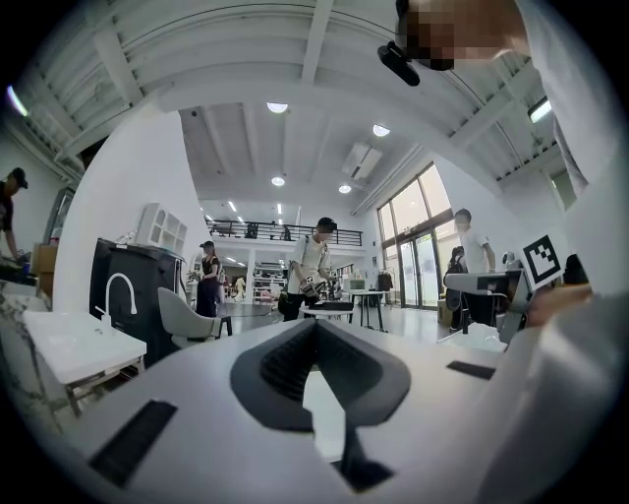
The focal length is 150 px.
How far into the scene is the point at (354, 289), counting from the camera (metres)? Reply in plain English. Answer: Its depth is about 2.6m.
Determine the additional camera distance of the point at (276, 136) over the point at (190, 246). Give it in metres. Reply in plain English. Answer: My estimate is 1.8m.
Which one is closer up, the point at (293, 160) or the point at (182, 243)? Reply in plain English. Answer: Closer: the point at (182, 243)
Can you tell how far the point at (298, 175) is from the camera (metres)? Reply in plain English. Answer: It's 6.0m away.
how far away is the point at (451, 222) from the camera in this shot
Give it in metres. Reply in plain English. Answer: The point at (451, 222) sits about 3.2m away.
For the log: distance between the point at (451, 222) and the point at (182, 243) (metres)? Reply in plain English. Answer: ~6.4m
